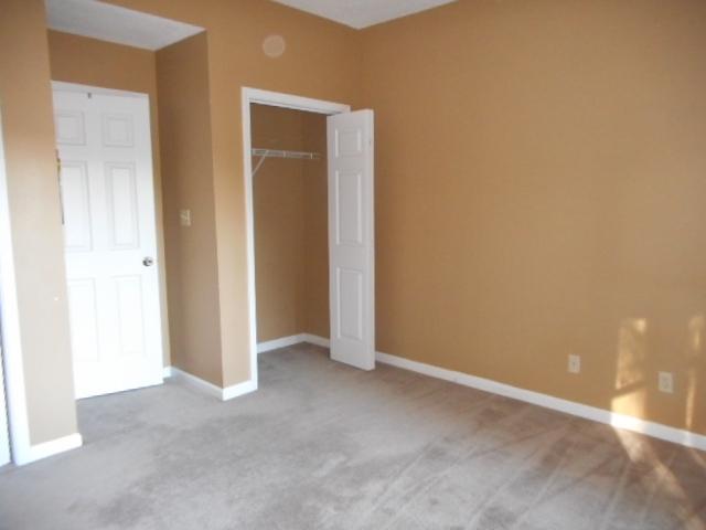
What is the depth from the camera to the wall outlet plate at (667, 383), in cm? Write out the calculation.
Edge pixels: (666, 371), (666, 393)
Physical size parallel to the image plane ≈ 12.3 cm
Size in the image = 393 - 371 = 22 px
Focal length ≈ 510 px
Depth = focal length * physical size / size in the image = 510 * 12.3 / 22 = 285.1 cm
